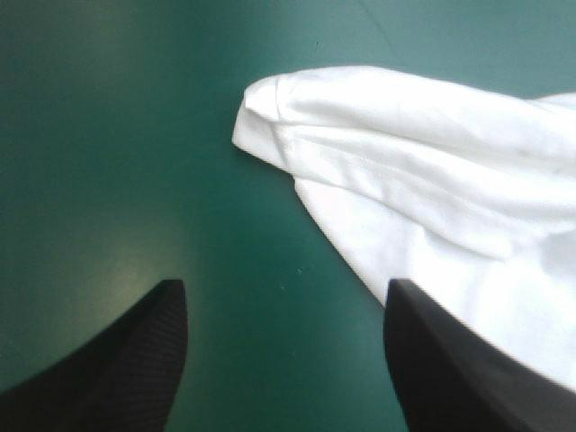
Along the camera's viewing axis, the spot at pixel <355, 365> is 24.9 centimetres out.
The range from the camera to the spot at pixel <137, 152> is 26.5 centimetres.
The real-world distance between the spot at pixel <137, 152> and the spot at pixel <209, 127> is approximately 4.6 centimetres.
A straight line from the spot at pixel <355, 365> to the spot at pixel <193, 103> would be 17.7 centimetres long.
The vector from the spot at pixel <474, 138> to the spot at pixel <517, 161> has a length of 2.5 centimetres.
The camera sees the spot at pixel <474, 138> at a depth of 24.0 centimetres.
